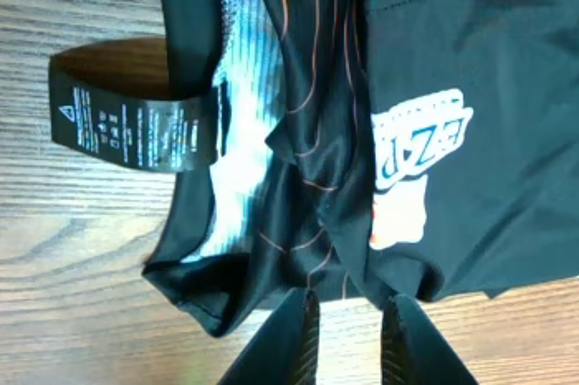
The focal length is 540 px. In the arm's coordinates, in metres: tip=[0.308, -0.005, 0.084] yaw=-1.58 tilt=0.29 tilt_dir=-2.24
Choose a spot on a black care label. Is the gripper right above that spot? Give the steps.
Black care label: at (151, 134)
Where the gripper would land: (291, 87)
Offset right in the image ≈ -0.043 m
Offset up in the image ≈ -0.012 m
Image right, in the arm's axes = (cos(yaw), sin(yaw)) = (cos(-1.58), sin(-1.58)) = (-0.009, -1.000)
Image up, in the arm's axes = (-sin(yaw), cos(yaw)) = (1.000, -0.009)
Move = offset right · image right + offset up · image up = -0.043 · (-0.009, -1.000) + (-0.012) · (1.000, -0.009) = (-0.012, 0.043) m
New position = tip + move = (0.308, -0.005) + (-0.012, 0.043) = (0.296, 0.038) m
Distance to move = √((-0.012)² + 0.043²) = 0.045 m
Lined up (within 0.02 m)? 0.045 ≥ 0.02, so no
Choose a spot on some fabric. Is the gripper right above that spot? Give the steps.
Fabric: at (541, 131)
Where the gripper would land: (291, 87)
Offset right in the image ≈ 0.093 m
Offset up in the image ≈ -0.037 m
Image right, in the arm's axes = (cos(yaw), sin(yaw)) = (cos(-1.58), sin(-1.58)) = (-0.009, -1.000)
Image up, in the arm's axes = (-sin(yaw), cos(yaw)) = (1.000, -0.009)
Move = offset right · image right + offset up · image up = 0.093 · (-0.009, -1.000) + (-0.037) · (1.000, -0.009) = (-0.038, -0.093) m
New position = tip + move = (0.308, -0.005) + (-0.038, -0.093) = (0.270, -0.098) m
Distance to move = √((-0.038)² + (-0.093)²) = 0.100 m
Lined up (within 0.02 m)? 0.100 ≥ 0.02, so no
